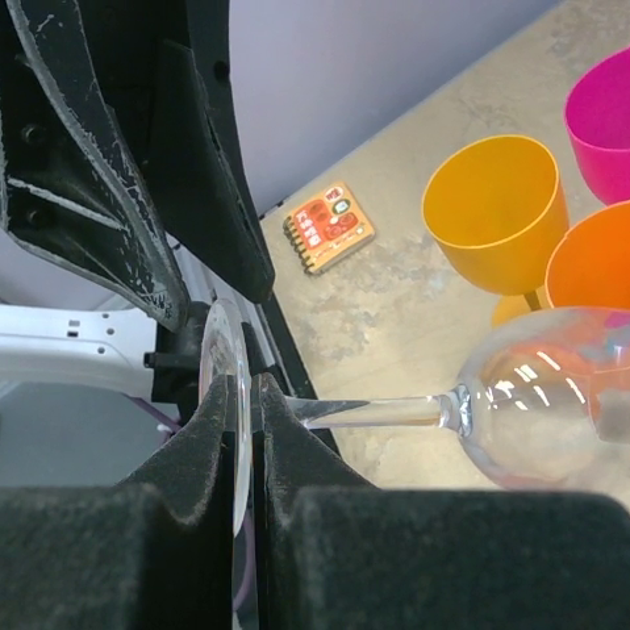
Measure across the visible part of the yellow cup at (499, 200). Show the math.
Actual size ≈ 9.3 cm
Opposite edges: (465, 278), (528, 137)
Apparent size = √((528 - 465)² + (278 - 137)²) = 154 px
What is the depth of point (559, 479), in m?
0.169
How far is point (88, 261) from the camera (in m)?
0.196
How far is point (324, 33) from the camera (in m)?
0.620
